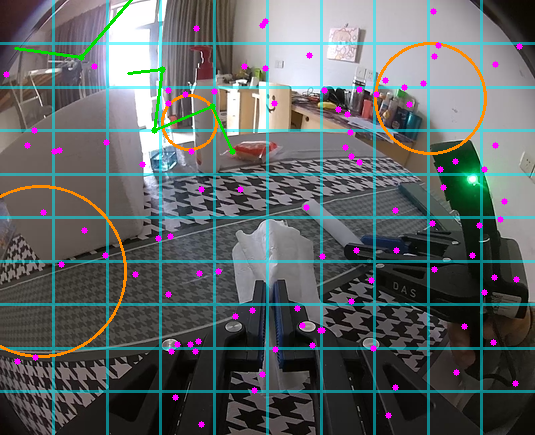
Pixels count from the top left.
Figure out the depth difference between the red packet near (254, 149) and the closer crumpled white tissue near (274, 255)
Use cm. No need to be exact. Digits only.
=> 18
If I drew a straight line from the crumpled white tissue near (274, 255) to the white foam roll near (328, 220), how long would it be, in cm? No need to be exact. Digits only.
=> 12
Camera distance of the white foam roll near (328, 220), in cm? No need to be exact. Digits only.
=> 24
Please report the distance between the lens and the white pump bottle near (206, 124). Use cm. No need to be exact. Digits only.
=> 25
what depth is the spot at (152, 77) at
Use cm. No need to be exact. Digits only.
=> 226
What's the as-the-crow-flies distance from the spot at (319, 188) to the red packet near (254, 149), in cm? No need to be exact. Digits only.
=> 13
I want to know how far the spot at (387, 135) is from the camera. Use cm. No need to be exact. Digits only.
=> 70
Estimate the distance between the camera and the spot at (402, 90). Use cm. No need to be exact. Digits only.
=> 77
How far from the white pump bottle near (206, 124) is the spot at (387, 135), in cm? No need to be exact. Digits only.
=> 79
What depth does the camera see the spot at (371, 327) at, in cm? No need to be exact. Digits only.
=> 15
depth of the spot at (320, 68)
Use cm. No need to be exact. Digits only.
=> 123
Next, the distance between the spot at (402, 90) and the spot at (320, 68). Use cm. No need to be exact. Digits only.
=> 77
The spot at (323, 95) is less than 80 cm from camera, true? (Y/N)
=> N
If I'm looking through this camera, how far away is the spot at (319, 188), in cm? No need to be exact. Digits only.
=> 30
